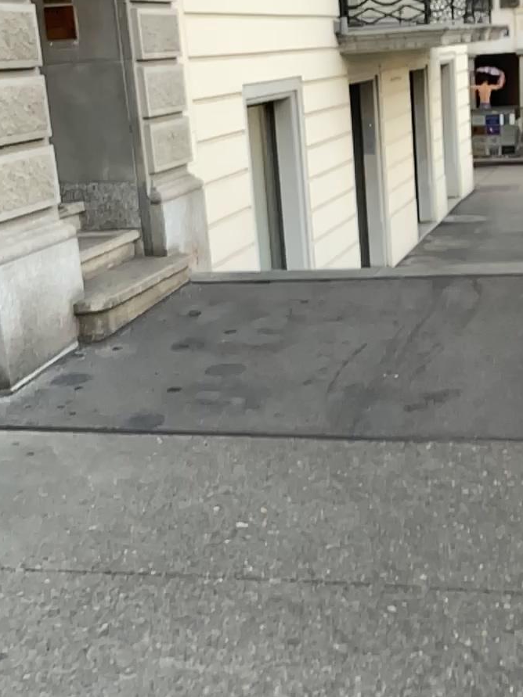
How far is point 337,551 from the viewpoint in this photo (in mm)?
3645

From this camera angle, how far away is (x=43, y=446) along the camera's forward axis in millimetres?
4829

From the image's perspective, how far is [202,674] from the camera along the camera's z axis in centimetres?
298

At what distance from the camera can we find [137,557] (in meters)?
3.71

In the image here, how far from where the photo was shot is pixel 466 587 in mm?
3368

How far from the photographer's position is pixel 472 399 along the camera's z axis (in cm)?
490
